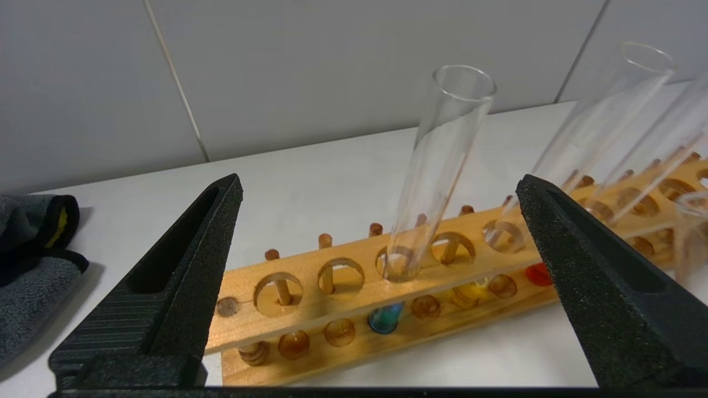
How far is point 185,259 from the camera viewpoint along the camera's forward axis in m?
0.084

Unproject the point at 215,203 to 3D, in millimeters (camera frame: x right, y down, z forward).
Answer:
(-39, 2, 104)

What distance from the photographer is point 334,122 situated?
1.197ft

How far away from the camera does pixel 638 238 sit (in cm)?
27.4

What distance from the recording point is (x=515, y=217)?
7.51 inches

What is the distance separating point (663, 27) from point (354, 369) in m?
0.465

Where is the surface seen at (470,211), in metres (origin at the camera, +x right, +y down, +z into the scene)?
(0.071, 0.009, 0.212)

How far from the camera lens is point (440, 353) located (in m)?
0.231

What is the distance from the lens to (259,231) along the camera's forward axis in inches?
11.64

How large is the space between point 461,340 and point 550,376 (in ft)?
0.186

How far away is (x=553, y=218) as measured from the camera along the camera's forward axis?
0.335 feet

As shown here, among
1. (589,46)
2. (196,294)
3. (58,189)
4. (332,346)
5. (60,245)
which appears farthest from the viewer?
(589,46)

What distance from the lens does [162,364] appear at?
6.1 cm

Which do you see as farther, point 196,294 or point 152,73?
point 152,73

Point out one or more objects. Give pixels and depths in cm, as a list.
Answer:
- wooden rack (310, 320): 15.8 cm

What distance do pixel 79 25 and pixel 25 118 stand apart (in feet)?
0.325

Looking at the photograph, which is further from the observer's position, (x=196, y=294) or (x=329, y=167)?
(x=329, y=167)

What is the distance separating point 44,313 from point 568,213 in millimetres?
302
